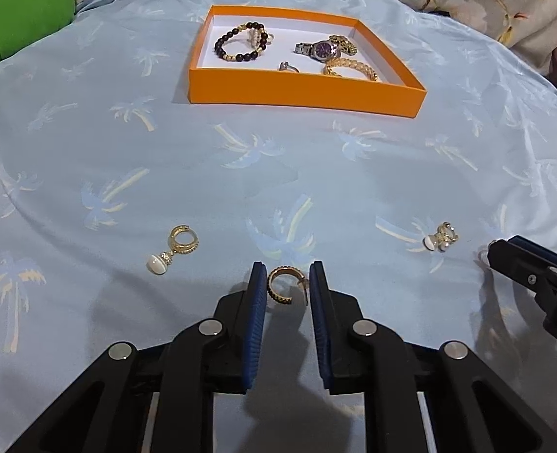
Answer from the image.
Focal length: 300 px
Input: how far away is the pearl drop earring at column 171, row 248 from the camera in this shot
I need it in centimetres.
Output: 14.5 centimetres
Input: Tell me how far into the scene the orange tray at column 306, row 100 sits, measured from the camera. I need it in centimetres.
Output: 22.8 centimetres
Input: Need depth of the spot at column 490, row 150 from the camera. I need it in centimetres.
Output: 24.4 centimetres
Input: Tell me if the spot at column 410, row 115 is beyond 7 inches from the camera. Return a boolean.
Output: true
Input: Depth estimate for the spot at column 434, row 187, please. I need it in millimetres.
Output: 198 millimetres
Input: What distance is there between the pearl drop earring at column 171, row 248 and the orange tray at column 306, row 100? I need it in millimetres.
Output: 161 millimetres
